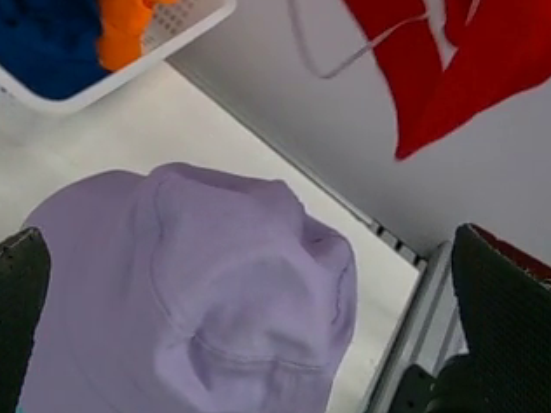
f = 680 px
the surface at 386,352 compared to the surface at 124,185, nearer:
surface at 124,185
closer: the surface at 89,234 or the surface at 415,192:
surface at 89,234
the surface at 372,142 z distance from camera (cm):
86
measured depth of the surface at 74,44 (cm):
69
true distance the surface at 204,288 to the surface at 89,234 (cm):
10
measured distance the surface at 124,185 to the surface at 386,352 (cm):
41
